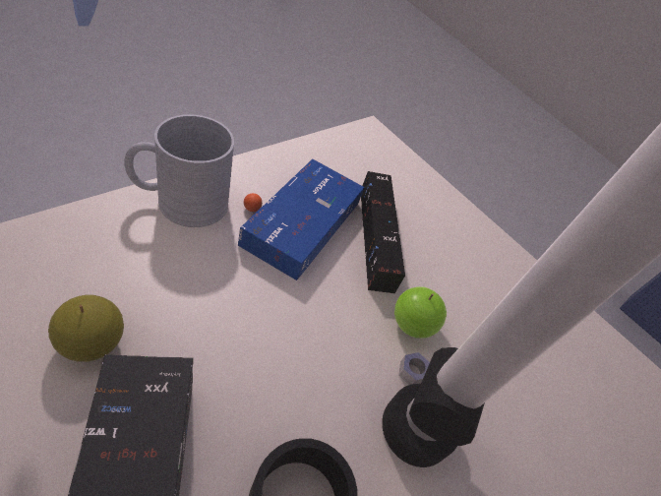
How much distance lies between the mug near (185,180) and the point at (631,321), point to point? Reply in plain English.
Looks like 81.9 inches.
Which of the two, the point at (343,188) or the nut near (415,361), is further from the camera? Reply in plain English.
The point at (343,188) is the more distant one.
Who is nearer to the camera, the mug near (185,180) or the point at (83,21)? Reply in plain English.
The point at (83,21), by the look of it.
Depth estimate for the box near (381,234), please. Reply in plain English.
Approximately 24.8 inches.
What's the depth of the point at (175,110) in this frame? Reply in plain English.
Approximately 85.3 inches.
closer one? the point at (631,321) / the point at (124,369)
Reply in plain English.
Pretty sure it's the point at (124,369).
